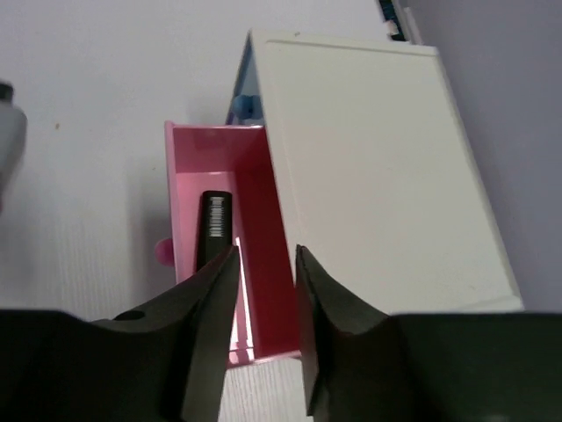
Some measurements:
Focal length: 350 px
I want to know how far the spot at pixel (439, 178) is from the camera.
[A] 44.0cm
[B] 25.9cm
B
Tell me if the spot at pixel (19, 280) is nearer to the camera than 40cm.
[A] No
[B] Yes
B
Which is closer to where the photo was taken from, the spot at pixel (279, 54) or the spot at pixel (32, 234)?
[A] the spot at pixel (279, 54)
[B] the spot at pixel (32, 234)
A
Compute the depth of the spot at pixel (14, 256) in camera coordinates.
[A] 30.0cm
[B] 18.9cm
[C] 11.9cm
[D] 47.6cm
A
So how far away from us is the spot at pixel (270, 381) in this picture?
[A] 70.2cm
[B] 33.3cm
B
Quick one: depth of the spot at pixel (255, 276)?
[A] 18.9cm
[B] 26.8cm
B
